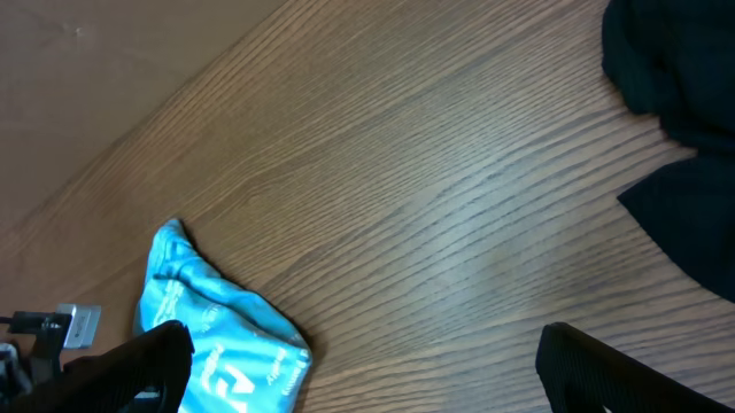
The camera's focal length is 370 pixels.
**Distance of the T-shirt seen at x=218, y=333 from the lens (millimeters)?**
around 378 millimeters

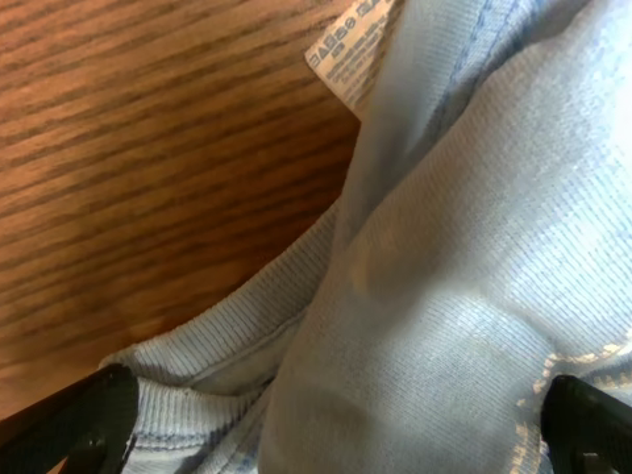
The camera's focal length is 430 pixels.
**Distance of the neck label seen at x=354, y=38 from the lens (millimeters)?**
around 84 millimeters

